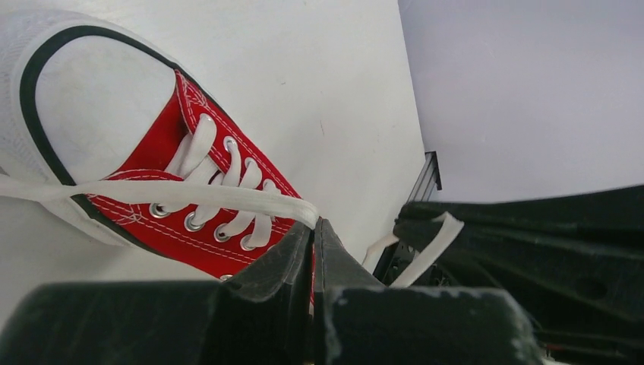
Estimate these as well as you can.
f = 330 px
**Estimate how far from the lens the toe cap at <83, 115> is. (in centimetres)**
11.3 centimeters.

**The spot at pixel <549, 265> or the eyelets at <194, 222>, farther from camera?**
The eyelets at <194, 222>.

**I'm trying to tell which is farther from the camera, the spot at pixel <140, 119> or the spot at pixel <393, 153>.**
The spot at pixel <393, 153>.

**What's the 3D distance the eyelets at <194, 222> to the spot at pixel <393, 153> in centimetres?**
38.9 centimeters.

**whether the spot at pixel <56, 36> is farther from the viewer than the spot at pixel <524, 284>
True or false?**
False.

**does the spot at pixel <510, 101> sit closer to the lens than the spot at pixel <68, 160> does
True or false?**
False.

